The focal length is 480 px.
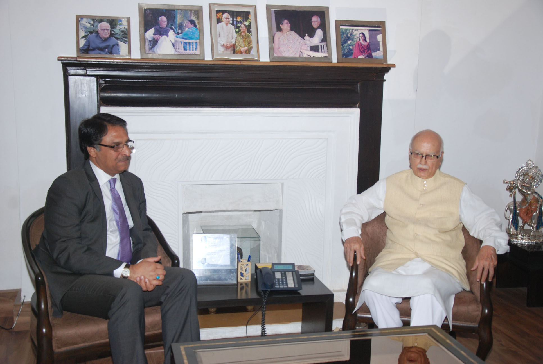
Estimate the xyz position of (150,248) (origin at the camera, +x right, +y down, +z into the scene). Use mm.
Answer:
(-649, 354, 2596)

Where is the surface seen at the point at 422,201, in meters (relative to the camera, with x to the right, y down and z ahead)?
(0.85, 0.11, 2.73)

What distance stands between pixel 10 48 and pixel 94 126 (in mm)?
878

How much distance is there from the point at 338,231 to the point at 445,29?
1.61 metres

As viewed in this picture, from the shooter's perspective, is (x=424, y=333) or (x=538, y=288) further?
(x=538, y=288)

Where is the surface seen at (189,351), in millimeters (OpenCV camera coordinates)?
(-320, 661, 1889)

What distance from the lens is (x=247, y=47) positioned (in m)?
3.07

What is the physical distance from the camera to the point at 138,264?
2.34 metres

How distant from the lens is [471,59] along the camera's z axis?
3.48m

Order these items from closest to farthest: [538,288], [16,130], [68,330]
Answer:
[68,330], [16,130], [538,288]

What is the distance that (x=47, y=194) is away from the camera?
2312mm

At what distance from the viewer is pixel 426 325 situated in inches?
88.0

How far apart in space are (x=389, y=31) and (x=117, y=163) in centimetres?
204

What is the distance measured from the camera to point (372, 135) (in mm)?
3332

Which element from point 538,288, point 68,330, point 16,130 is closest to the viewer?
point 68,330

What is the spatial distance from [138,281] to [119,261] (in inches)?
5.7

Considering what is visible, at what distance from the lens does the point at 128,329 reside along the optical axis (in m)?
2.12

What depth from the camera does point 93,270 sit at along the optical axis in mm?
2281

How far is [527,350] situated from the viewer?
2840 mm

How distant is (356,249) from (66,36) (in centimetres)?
208

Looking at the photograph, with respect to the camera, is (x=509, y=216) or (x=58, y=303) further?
(x=509, y=216)

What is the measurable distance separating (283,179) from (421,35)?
4.55 ft
